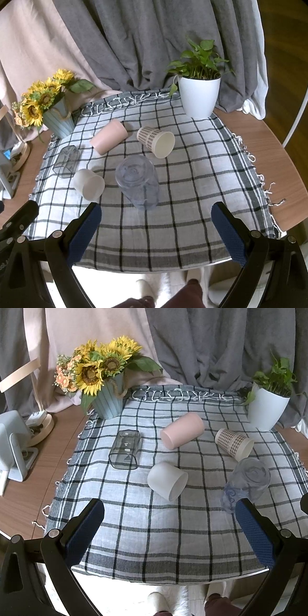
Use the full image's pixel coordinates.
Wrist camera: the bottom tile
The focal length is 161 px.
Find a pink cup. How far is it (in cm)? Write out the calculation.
Pixel: (182, 434)
Endpoints: (162, 441), (202, 420)
Apparent span = √((202 - 162)² + (441 - 420)²) = 45 px
Real span ≈ 12.3 cm
Distance from the camera = focal length × real span / apparent span = 161 × 12.3 / 45 = 44.0 cm
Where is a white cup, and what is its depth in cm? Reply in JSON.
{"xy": [168, 480], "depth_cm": 30.0}
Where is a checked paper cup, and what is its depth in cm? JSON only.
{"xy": [234, 444], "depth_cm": 38.5}
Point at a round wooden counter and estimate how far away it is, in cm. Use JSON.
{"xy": [49, 465], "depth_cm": 39.6}
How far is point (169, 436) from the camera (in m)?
0.398
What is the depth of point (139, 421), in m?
0.525
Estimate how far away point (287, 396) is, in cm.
39.6
